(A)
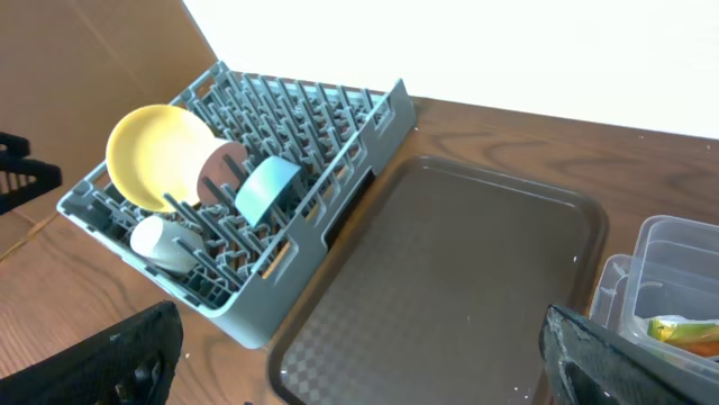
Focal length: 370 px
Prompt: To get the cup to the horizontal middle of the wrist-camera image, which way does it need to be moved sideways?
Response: right

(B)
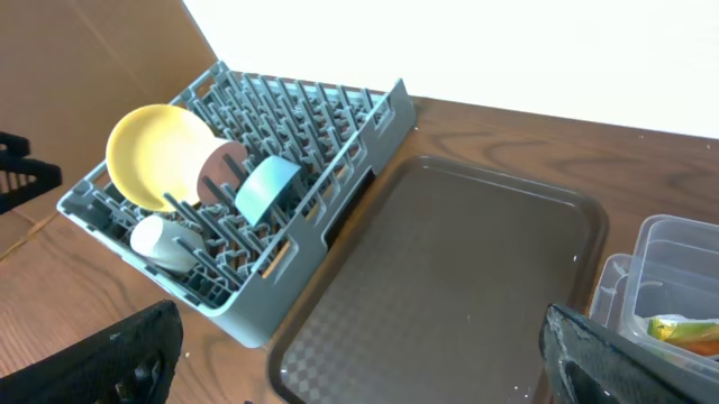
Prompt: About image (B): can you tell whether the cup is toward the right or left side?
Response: left

